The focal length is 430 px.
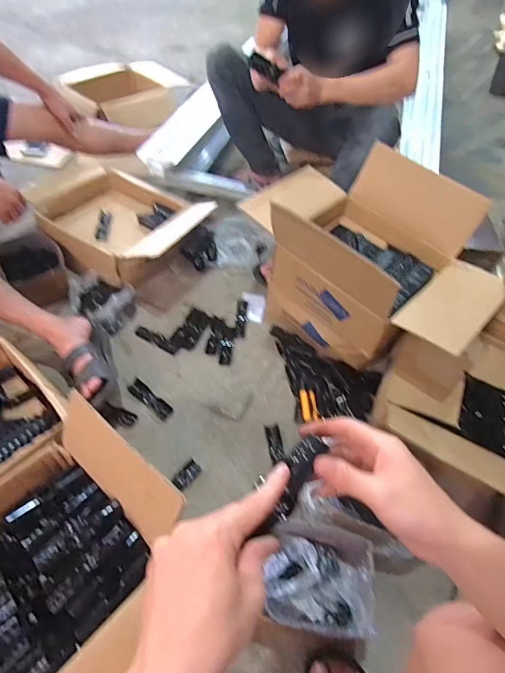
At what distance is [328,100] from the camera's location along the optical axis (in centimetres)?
102.5

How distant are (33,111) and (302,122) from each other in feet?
2.678

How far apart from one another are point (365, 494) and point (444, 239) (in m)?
0.769

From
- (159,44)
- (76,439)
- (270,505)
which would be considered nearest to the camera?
(270,505)

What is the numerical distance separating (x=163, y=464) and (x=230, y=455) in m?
0.139

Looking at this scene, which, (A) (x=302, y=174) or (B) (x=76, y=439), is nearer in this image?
(B) (x=76, y=439)

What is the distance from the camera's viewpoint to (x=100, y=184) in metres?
1.279

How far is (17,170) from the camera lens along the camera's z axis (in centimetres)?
136.7

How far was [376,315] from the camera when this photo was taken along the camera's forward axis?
84.2 cm

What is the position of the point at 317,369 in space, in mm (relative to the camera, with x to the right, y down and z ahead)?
(157, 80, 1021)

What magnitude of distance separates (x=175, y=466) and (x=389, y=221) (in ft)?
2.452

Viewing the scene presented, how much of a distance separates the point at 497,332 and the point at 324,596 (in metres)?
0.685

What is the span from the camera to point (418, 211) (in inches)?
38.06

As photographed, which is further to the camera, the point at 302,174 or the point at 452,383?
the point at 302,174

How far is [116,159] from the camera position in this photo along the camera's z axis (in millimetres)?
1457

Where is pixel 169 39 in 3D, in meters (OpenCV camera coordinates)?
(-0.454, -1.632, 2.334)

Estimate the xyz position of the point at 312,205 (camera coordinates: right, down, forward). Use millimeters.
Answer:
(148, -324, 1050)

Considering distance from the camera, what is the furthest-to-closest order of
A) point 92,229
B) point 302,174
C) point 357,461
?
1. point 92,229
2. point 302,174
3. point 357,461

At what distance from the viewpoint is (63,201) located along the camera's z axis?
1.229m

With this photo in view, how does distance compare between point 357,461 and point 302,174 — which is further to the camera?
point 302,174

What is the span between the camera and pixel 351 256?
78.8cm

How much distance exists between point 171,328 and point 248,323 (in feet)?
0.666

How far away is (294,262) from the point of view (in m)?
0.946
